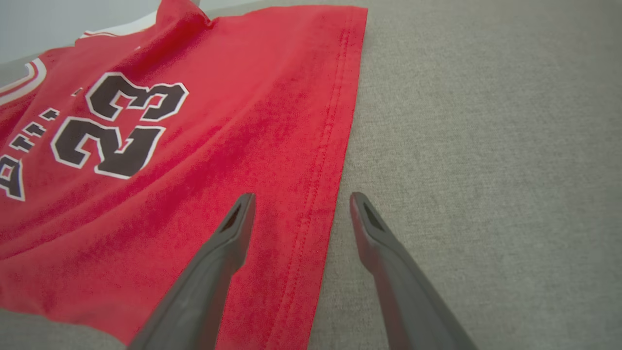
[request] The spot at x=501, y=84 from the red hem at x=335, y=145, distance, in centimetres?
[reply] roughly 12.9 centimetres
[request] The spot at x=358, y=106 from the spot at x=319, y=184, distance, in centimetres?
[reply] roughly 6.6 centimetres
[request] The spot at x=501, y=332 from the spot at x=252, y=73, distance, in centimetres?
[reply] roughly 22.4 centimetres
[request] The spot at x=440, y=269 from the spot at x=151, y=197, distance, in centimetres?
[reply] roughly 15.9 centimetres
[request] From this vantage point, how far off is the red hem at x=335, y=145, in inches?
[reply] roughly 5.8 inches
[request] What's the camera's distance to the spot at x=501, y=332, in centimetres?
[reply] roughly 10.1 centimetres
